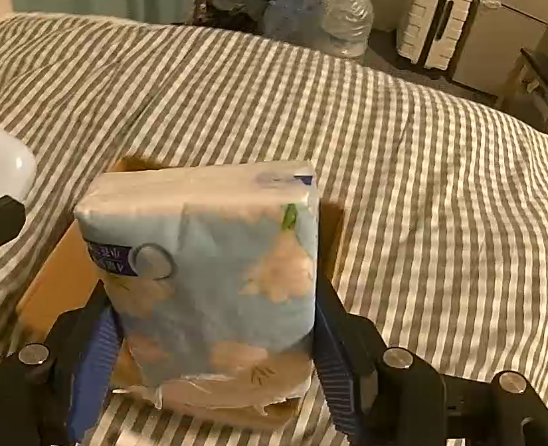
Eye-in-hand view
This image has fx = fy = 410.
For the spot at pixel column 411, row 328 and the spot at pixel column 224, row 11, which is farther from the camera?
The spot at pixel column 224, row 11.

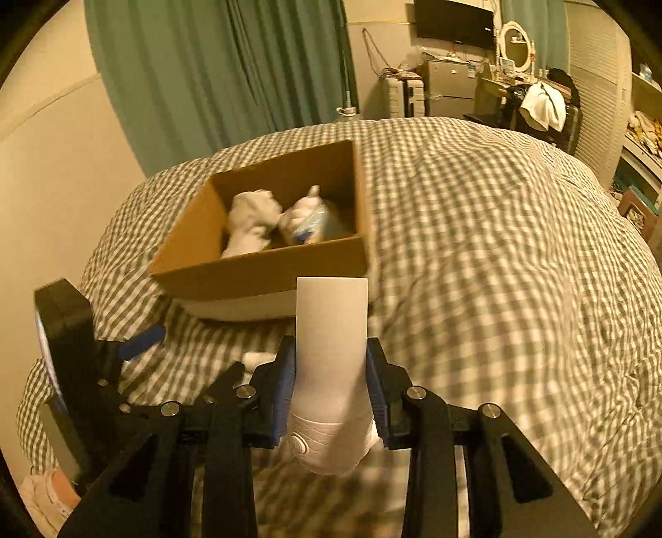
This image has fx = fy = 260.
For the spot at pixel column 515, row 373 and the spot at pixel column 382, row 170, which is farther from the camera?
The spot at pixel column 382, row 170.

